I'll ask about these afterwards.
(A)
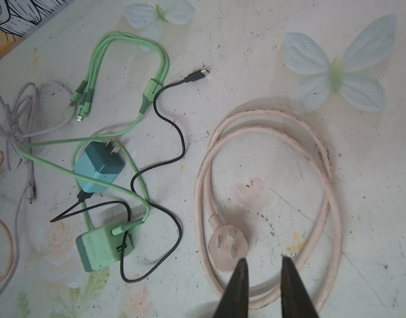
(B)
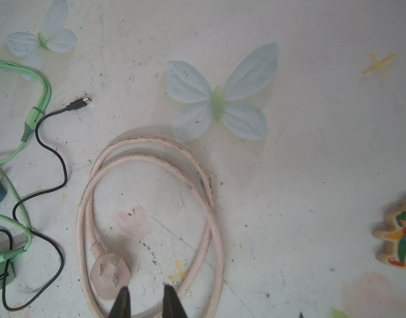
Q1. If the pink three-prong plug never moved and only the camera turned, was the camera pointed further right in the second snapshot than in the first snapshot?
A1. Yes.

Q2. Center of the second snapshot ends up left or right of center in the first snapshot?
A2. Right.

